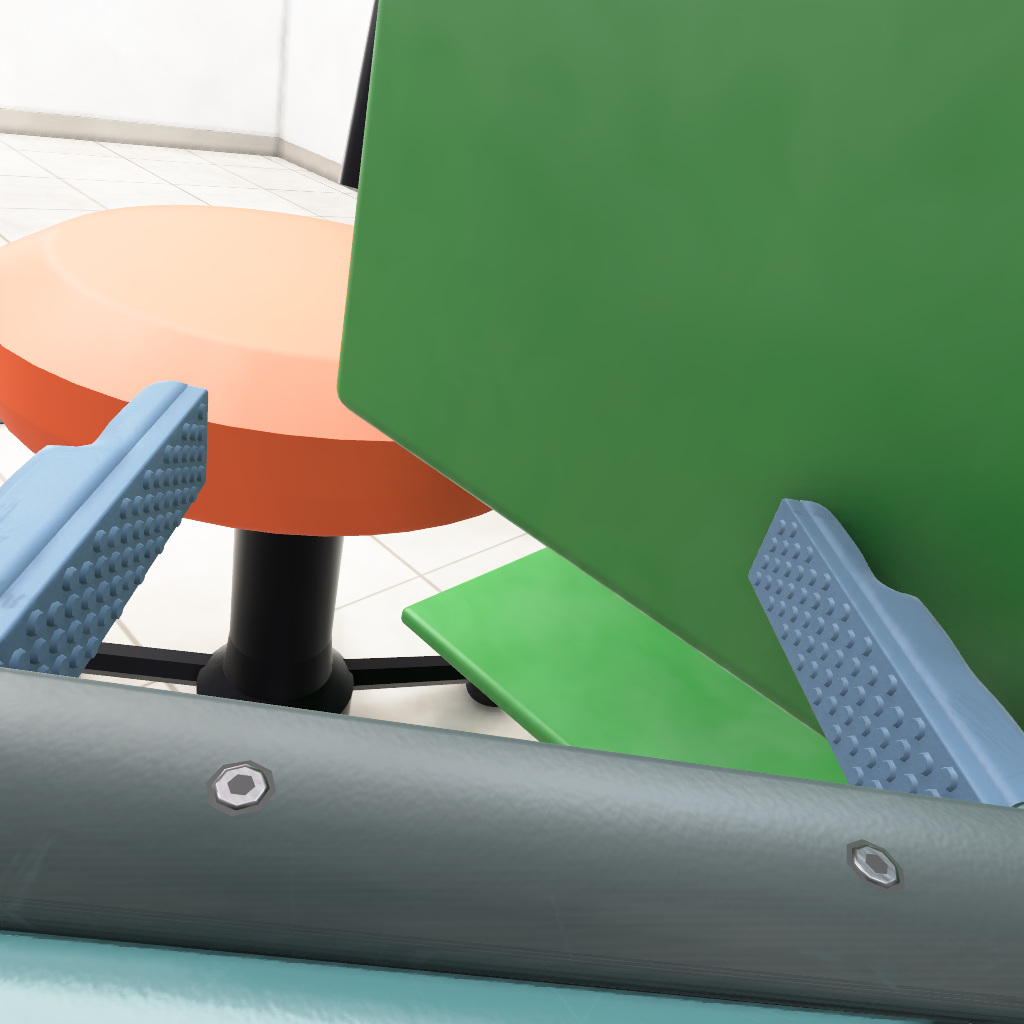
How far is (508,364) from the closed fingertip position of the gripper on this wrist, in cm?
6.3

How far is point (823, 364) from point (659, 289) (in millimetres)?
40

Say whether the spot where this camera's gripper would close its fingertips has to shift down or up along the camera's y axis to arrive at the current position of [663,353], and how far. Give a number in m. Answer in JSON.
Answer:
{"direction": "up", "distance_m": 0.031}

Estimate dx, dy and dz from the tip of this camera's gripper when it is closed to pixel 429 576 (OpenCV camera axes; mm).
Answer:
(-124, 104, 1046)

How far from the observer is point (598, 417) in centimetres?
19.0

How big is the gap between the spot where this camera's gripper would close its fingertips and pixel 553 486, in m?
0.055

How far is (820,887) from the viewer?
2.38 inches

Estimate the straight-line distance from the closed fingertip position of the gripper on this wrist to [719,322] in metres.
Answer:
0.059

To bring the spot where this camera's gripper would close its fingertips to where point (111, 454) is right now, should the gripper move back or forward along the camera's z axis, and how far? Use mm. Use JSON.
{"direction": "back", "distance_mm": 40}

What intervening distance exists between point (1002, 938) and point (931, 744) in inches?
1.79

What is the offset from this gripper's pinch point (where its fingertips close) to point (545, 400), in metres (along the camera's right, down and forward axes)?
(0.011, -0.024, 0.048)

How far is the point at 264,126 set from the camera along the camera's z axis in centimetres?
385.2

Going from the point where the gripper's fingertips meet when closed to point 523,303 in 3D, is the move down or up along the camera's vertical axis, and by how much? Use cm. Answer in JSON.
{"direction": "up", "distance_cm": 4.8}

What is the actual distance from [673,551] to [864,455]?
5.0 centimetres

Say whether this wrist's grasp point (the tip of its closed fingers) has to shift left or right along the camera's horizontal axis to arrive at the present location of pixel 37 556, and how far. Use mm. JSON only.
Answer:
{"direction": "left", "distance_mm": 54}

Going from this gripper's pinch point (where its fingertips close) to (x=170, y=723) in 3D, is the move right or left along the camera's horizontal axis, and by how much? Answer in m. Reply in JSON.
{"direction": "left", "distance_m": 0.024}

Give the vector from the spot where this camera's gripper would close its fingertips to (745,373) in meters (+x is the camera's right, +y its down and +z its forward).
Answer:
(0.051, -0.024, 0.009)

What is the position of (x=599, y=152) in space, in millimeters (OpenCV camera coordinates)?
(19, -79, 172)

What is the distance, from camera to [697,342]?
0.167m

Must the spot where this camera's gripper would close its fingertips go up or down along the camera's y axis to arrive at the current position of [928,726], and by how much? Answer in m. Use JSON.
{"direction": "down", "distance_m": 0.033}
